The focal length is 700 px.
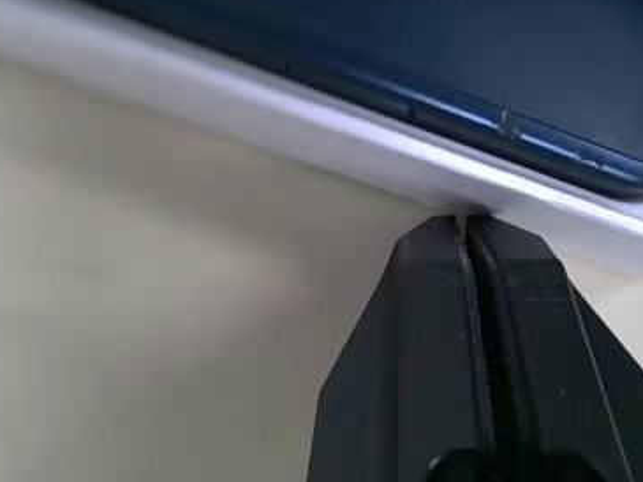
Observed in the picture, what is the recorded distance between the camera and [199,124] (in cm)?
9.2

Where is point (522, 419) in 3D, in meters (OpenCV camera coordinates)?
(0.017, 0.015, 0.060)

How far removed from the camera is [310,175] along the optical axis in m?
0.093

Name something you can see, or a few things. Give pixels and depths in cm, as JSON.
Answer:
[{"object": "white box", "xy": [365, 150], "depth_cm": 8.7}]

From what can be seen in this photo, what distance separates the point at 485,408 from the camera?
0.061 m

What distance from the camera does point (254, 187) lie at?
0.092 m

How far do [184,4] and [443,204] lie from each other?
4.1cm

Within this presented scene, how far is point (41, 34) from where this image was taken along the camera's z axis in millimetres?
84

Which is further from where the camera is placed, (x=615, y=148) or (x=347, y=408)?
(x=615, y=148)

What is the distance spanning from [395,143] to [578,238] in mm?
29

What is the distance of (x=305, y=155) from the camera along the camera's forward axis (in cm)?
9.2

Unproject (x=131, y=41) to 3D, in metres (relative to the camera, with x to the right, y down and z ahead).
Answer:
(-0.022, -0.024, 0.083)

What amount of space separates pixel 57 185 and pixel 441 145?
0.048 m

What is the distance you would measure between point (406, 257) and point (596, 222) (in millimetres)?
27

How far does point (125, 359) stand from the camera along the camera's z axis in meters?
0.090

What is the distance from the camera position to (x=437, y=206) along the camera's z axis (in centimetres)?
9.3

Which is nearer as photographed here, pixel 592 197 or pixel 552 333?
pixel 552 333
